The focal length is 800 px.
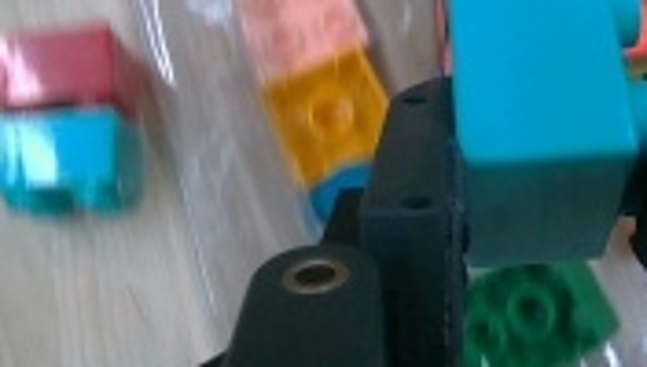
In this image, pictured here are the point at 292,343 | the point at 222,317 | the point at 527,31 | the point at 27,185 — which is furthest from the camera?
the point at 222,317

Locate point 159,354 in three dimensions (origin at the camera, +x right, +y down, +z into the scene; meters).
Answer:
(-0.044, 0.047, 0.244)

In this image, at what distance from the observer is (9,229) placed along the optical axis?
25.1 centimetres

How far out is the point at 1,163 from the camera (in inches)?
8.72

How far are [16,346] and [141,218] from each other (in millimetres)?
46

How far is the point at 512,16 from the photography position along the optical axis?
0.088m

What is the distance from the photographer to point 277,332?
65 mm

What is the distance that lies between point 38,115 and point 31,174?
0.015m

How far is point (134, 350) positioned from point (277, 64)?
0.292ft

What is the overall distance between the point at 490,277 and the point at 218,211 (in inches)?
3.26

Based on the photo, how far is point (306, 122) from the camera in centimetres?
23.0

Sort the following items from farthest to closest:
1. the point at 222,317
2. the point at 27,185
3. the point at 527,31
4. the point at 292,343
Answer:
the point at 222,317 > the point at 27,185 > the point at 527,31 > the point at 292,343

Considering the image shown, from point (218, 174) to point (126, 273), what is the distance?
0.121 feet

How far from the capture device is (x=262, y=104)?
25.3cm

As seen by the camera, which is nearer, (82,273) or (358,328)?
(358,328)

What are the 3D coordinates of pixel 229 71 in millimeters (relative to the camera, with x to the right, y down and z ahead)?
(-28, -35, 255)

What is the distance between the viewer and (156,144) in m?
0.253

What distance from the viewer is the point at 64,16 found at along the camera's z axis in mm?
261

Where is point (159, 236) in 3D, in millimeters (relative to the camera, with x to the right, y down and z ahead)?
(-46, 15, 249)

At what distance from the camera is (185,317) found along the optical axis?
24.5cm

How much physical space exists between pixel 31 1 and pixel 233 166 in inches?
3.19

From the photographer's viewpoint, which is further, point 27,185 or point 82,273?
point 82,273

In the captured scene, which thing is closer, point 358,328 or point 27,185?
point 358,328
